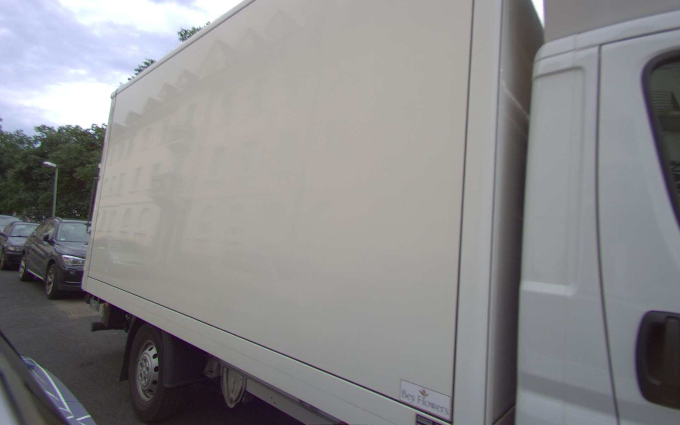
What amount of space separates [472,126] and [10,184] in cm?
4805

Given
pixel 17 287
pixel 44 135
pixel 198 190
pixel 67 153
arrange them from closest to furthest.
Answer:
pixel 198 190 < pixel 17 287 < pixel 67 153 < pixel 44 135

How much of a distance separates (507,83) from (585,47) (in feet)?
0.70

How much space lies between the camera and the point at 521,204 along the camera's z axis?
101cm

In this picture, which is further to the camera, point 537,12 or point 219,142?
point 219,142

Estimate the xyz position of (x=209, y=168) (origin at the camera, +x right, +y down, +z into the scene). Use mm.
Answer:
(-861, -283, 2426)

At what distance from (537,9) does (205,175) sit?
6.76 ft

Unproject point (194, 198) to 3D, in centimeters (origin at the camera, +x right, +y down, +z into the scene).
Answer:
(-81, -7, 206)

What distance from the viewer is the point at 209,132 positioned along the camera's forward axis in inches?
96.4

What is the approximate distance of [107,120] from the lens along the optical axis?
3.97 m

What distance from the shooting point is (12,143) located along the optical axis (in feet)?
134

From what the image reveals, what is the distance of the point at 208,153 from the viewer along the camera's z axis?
237cm

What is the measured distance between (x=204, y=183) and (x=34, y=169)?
36635 mm

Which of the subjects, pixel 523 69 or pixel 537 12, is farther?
pixel 537 12

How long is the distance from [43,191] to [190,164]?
3490 centimetres

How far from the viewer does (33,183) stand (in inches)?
1166

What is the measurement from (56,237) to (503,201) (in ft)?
28.7

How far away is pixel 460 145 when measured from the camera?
1.26 meters

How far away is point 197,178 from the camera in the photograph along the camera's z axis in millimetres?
2386

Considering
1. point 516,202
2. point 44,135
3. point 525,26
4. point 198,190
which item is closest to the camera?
point 516,202

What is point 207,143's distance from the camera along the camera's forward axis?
7.73 ft

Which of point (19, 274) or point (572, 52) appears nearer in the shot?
point (572, 52)

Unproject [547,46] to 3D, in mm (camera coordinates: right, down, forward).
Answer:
(647, -487, 1075)
